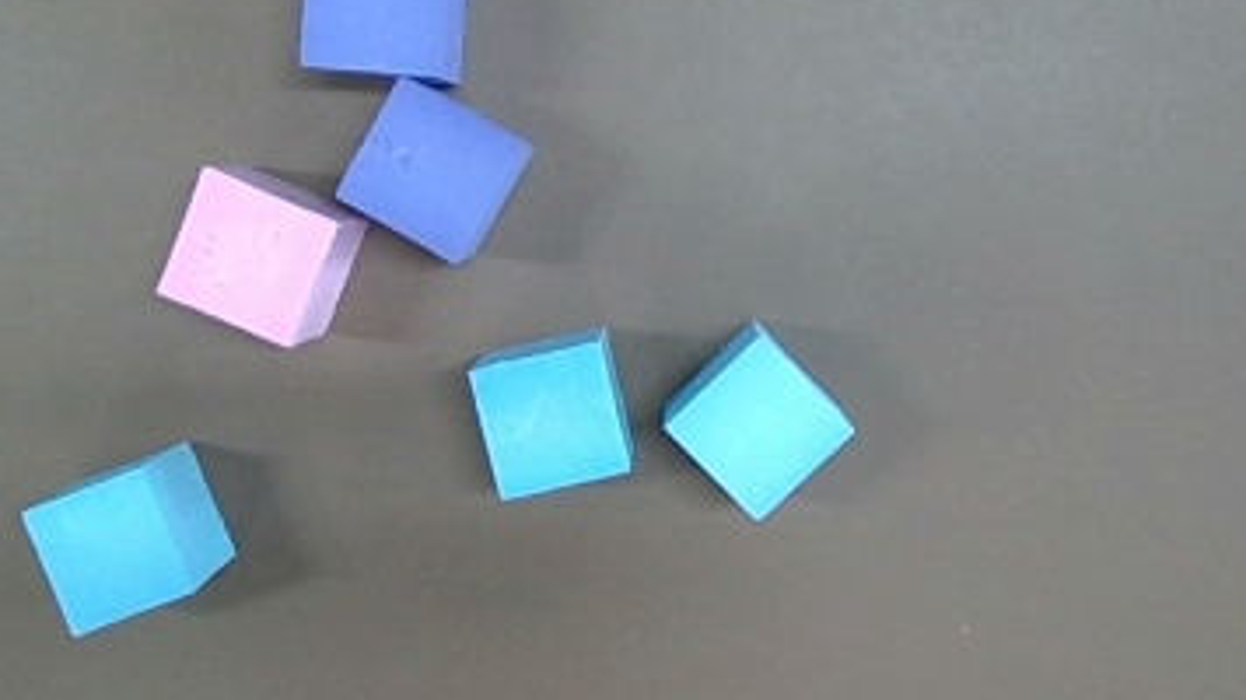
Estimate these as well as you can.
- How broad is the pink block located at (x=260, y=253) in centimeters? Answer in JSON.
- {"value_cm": 7.2}
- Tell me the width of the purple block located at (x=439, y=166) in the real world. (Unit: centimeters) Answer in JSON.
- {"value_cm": 6.4}
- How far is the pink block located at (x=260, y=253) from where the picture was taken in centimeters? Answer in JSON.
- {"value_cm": 58.4}
